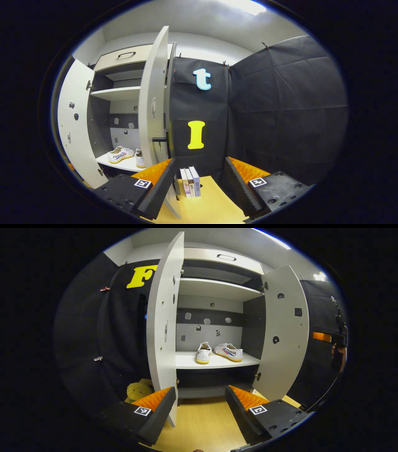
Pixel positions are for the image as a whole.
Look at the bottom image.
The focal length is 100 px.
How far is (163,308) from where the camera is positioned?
19.0cm

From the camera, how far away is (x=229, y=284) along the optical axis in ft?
1.399

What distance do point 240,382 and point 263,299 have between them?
1.924 ft

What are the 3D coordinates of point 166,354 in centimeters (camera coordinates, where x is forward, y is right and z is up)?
(24.5, -8.2, -4.1)

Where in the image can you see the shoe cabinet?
(217, 256)

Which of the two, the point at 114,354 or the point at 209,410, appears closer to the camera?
the point at 209,410

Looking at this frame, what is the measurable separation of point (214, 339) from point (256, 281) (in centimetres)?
55.7

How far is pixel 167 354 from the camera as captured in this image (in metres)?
0.258

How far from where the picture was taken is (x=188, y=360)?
491mm

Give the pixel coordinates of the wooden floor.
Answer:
[202,424]

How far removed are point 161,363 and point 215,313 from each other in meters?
0.578

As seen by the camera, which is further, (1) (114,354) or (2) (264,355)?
(1) (114,354)

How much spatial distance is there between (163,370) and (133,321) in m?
0.698

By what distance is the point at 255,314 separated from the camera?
0.525 meters

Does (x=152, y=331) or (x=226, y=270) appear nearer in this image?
(x=152, y=331)

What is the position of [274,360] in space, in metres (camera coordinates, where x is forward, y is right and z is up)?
(0.359, 0.363, -0.107)

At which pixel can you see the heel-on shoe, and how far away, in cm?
(203, 353), 46.9 cm

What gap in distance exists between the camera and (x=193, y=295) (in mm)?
635

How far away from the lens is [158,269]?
0.127 metres

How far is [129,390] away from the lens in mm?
453

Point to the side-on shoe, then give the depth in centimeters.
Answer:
(229, 351), 51.9 centimeters
